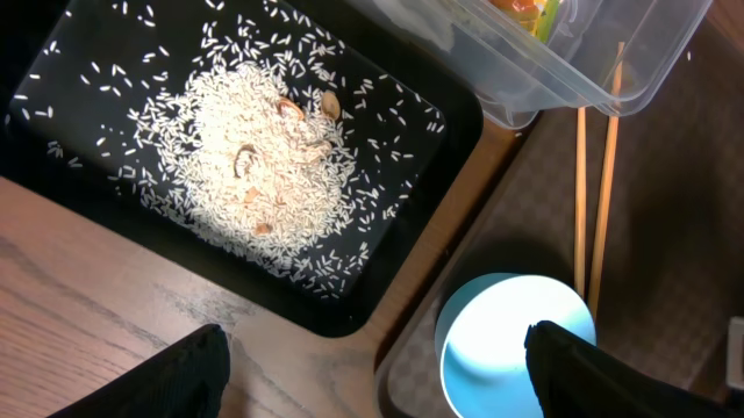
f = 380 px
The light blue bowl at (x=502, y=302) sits 29.6 centimeters from the camera.
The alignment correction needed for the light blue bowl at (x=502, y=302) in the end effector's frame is 10.1 centimeters to the right and 12.4 centimeters down.
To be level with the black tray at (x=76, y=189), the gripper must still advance 14.6 centimeters.
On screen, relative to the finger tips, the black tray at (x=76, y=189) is higher.
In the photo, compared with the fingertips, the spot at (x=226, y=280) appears higher.
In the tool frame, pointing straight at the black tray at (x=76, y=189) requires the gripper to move down.
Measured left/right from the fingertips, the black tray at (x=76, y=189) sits 18.8 centimeters to the left.
